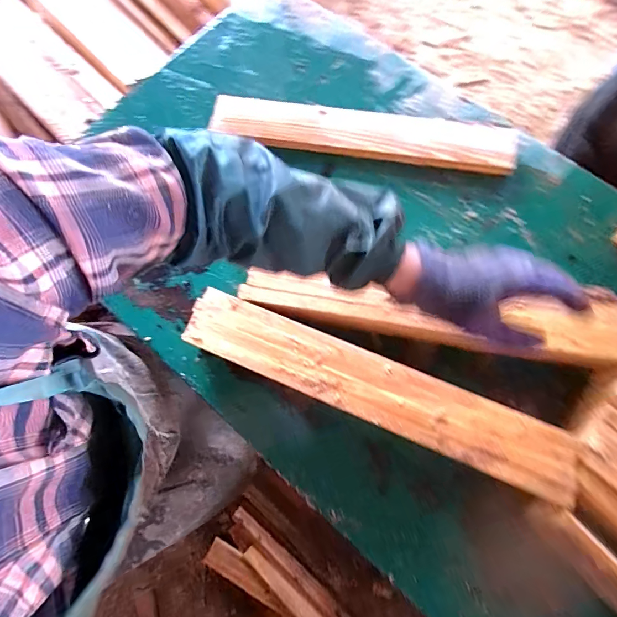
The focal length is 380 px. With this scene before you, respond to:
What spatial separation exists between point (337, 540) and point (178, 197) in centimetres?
119.1

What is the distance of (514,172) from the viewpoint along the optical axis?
611 mm

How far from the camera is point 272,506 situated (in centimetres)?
117.5

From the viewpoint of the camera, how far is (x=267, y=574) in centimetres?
115.3

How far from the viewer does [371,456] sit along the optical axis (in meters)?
0.51

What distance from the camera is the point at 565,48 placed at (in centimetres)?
172.4

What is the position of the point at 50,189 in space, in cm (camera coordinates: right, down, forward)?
(-14.0, -6.4, 20.6)

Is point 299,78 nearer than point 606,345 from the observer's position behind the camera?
No

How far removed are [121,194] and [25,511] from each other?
7.35 inches

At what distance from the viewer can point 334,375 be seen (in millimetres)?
465

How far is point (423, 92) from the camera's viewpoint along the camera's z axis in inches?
26.59

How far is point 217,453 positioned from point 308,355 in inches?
14.60

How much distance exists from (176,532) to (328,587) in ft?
2.53

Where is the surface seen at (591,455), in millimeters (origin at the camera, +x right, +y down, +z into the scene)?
(320, 167, 430)

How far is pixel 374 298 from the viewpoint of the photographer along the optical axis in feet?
1.59

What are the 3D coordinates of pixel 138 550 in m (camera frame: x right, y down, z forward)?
(-0.239, 0.340, 0.534)

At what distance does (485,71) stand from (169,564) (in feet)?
7.49

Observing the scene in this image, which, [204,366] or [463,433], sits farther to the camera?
[204,366]

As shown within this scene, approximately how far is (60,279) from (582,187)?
0.72 m

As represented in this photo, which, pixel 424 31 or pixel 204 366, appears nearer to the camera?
pixel 204 366

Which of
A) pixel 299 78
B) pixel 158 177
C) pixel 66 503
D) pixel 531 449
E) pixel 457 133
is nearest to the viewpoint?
pixel 66 503

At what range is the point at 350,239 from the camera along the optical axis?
1.081 ft

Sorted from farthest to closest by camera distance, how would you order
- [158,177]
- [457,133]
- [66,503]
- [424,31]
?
[424,31] > [457,133] > [158,177] > [66,503]
